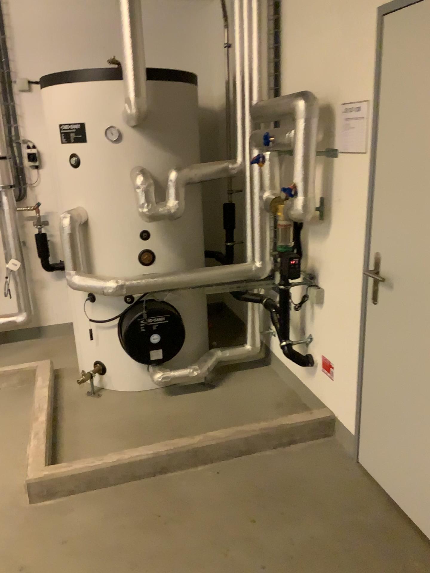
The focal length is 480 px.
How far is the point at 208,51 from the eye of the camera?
377 centimetres

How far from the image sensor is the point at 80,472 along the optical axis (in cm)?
223

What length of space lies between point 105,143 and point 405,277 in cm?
179

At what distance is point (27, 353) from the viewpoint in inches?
146

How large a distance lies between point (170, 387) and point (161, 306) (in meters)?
0.56

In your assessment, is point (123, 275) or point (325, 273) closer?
point (325, 273)

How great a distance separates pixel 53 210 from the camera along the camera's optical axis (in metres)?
3.09

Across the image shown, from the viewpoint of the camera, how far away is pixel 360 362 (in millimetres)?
2258

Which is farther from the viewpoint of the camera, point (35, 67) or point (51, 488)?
point (35, 67)

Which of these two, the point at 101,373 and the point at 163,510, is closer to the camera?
the point at 163,510

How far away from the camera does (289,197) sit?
2.33 metres

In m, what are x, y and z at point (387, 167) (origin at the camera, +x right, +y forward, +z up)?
(0.69, 1.90, 0.45)

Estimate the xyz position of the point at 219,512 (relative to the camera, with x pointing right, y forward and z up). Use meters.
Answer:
(0.02, 2.09, -1.02)

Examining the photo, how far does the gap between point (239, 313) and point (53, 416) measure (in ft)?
6.25

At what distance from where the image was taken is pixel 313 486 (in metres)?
2.23

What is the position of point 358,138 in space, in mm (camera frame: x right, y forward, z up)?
(634, 2098, 622)

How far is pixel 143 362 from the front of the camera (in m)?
3.03

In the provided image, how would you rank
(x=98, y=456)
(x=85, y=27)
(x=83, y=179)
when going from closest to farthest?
(x=98, y=456) < (x=83, y=179) < (x=85, y=27)

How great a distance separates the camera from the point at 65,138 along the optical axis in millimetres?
2820

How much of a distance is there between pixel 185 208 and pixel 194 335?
877mm

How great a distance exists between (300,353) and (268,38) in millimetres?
1803

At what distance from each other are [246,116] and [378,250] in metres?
1.25

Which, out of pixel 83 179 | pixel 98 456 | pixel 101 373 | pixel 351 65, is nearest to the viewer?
pixel 351 65
